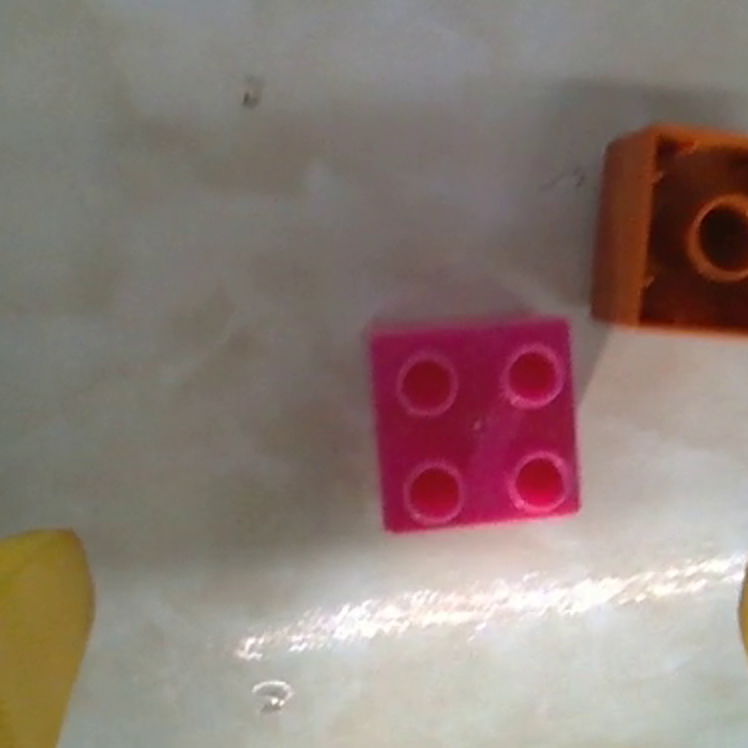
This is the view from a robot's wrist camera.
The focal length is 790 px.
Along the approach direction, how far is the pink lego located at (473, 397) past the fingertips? approx. 3.1 cm
